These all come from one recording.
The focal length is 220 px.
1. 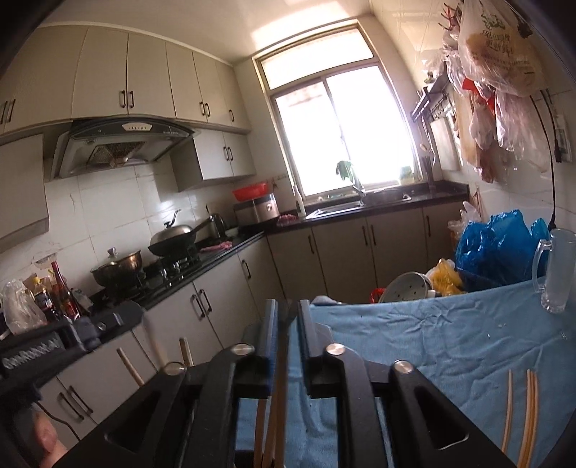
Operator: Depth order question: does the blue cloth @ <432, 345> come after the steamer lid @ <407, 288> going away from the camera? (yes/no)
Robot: No.
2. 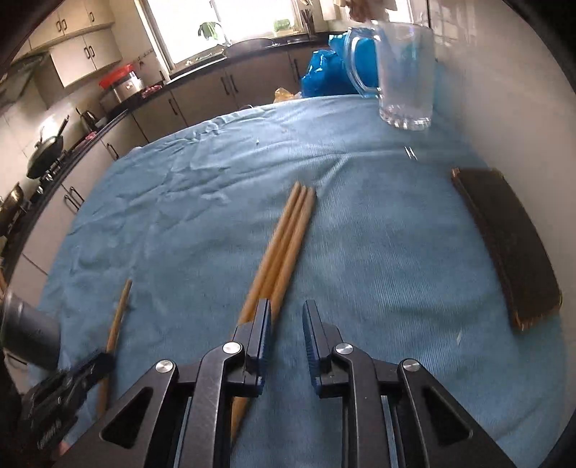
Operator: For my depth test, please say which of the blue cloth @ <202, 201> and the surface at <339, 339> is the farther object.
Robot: The blue cloth @ <202, 201>.
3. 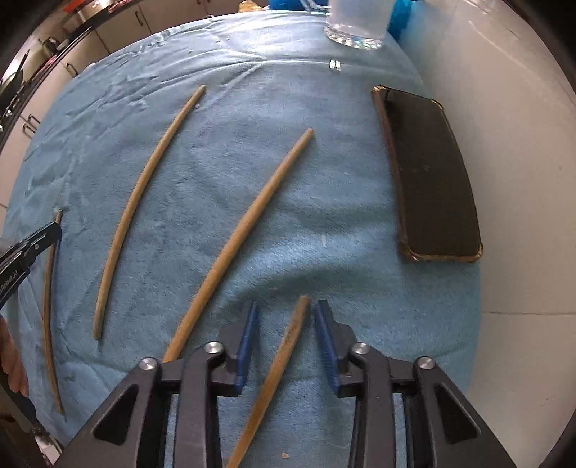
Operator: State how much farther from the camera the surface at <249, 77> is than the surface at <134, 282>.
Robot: 3.1 cm.
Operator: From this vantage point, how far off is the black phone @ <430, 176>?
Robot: 13.3 cm.
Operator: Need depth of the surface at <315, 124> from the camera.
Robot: 15.1 cm.
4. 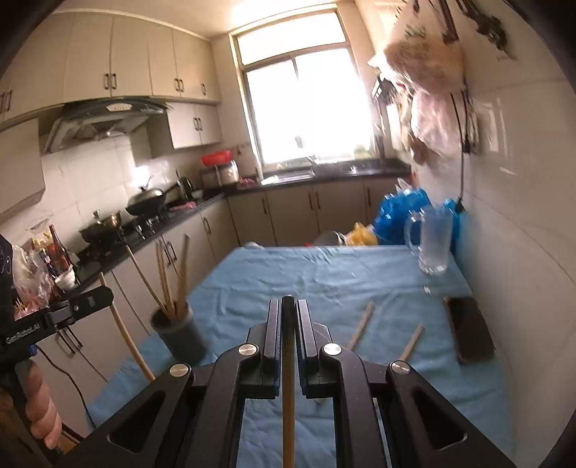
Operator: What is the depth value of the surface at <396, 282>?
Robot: 46.2 cm.
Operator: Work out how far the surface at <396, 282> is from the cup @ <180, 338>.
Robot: 46.5 cm.
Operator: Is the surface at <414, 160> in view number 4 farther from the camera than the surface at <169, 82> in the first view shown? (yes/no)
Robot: No.
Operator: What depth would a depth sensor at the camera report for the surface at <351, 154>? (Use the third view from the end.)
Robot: 21.0 cm.
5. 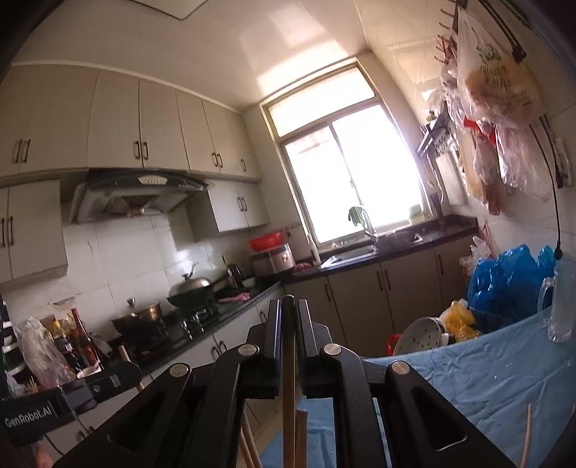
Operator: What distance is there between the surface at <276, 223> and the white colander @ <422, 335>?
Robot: 174.6 cm.
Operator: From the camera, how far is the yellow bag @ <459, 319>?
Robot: 57.7 cm.
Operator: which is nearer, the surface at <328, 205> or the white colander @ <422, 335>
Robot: The white colander @ <422, 335>.
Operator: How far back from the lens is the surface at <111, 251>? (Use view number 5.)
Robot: 107.1 cm.
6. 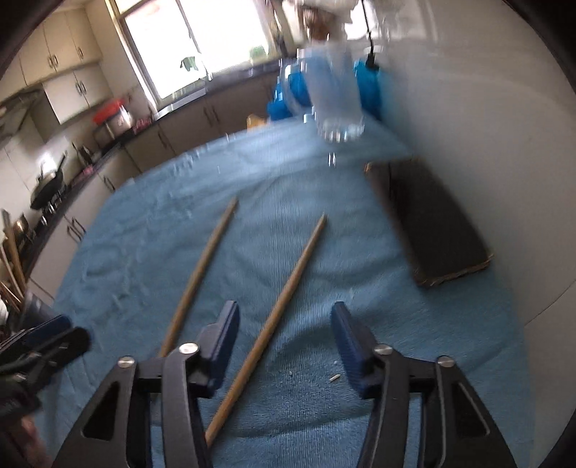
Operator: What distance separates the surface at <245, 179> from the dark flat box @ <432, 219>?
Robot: 23.9 cm.
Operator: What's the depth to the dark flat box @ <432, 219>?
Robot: 16.3 cm.
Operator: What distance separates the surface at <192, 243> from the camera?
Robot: 23.9 cm.
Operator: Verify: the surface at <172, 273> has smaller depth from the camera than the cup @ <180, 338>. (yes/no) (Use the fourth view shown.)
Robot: No.
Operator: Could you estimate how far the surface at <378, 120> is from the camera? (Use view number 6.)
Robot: 53.0 cm.
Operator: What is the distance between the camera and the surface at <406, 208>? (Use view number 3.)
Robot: 13.1 cm.
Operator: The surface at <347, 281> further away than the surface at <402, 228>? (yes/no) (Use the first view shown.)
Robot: Yes.
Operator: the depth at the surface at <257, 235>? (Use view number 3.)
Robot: 13.6 cm.
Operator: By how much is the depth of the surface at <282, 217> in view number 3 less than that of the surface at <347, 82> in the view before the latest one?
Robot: 158.3 cm.
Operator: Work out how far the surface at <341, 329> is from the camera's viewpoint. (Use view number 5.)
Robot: 151.2 cm.
